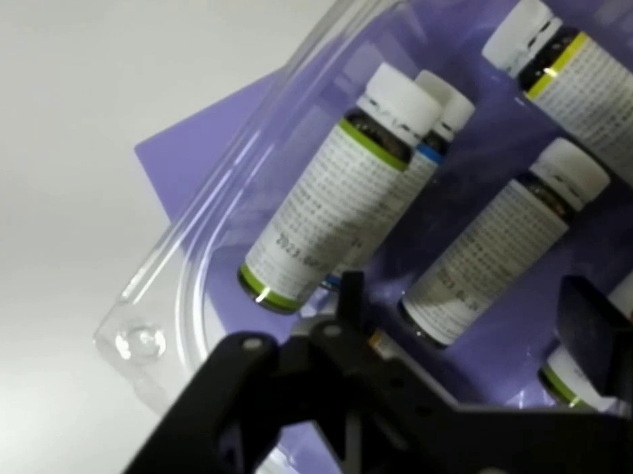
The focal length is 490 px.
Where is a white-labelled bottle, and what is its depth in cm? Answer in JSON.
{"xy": [520, 226], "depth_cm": 15.0}
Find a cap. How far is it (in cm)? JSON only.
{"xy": [570, 172], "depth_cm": 14.5}
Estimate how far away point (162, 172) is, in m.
0.194
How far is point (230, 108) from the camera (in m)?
0.186
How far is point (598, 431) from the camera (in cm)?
9.1
